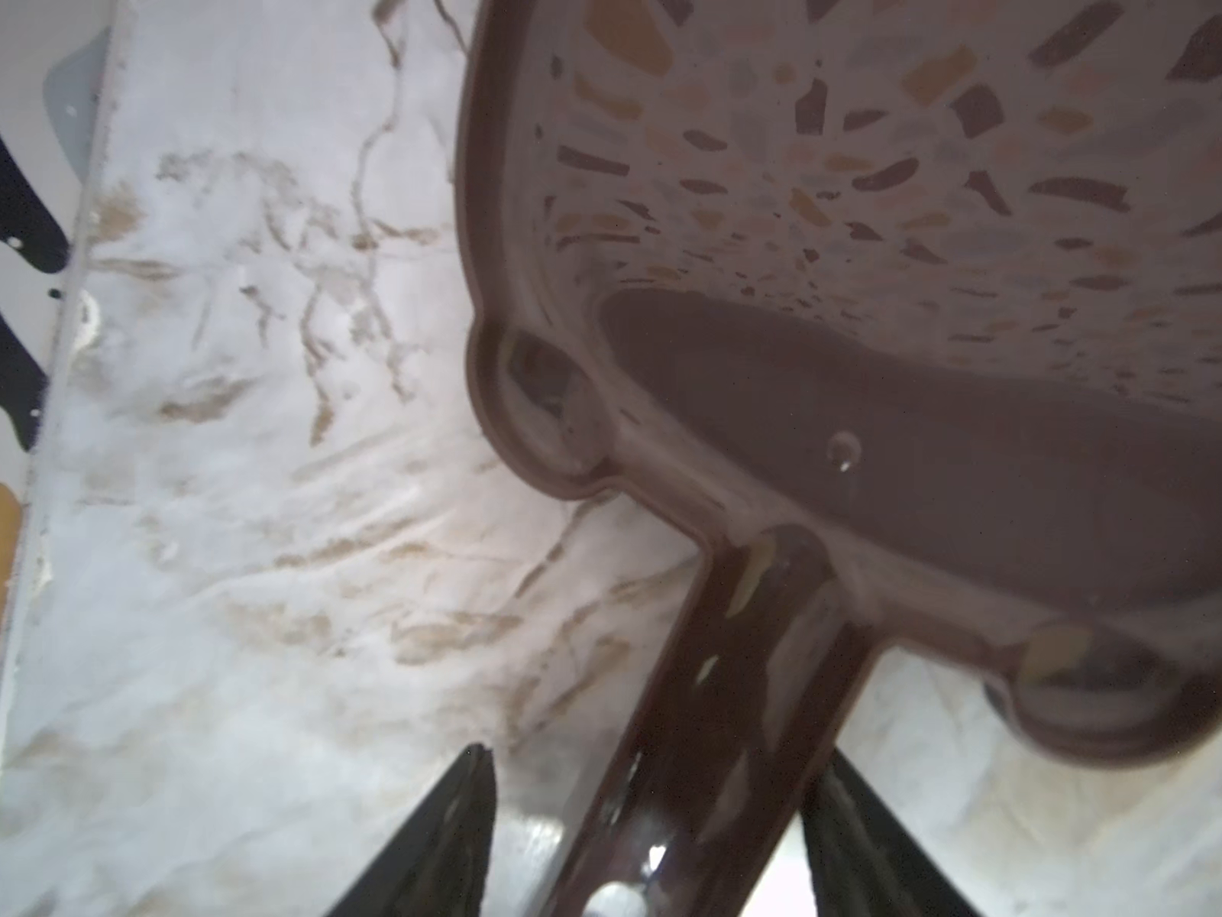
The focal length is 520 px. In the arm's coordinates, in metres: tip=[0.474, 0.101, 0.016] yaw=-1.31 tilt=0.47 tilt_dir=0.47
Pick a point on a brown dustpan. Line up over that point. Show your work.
Brown dustpan: at (992, 212)
Where the gripper would land: (639, 783)
Gap right in the picture ≈ 0.060 m
Gap up in the picture ≈ 0.093 m
Picture right, in the arm's axes = (cos(yaw), sin(yaw)) = (cos(-1.31), sin(-1.31)) = (0.258, -0.966)
Picture up, in the arm's axes = (-sin(yaw), cos(yaw)) = (0.966, 0.258)
Move = gap right × picture right + gap up × picture up = 0.060 × (0.258, -0.966) + 0.093 × (0.966, 0.258) = (0.105, -0.034) m
New position = tip + move = (0.474, 0.101) + (0.105, -0.034) = (0.579, 0.067) m
Length of the move = √(0.105² + (-0.034)²) = 0.110 m
Lined up before moving (within 0.02 m)? 0.110 ≥ 0.02, so no
